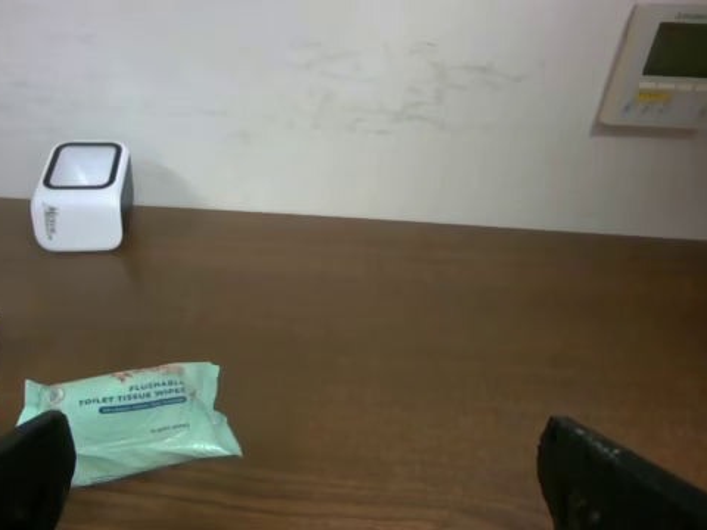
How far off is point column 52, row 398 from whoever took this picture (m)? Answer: 0.266 m
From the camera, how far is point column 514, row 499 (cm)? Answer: 28.9 cm
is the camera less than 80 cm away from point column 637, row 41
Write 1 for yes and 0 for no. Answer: 1
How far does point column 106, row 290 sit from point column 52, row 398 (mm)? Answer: 181 mm
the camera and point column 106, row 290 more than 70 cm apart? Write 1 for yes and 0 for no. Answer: 0
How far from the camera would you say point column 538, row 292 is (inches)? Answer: 20.0 in
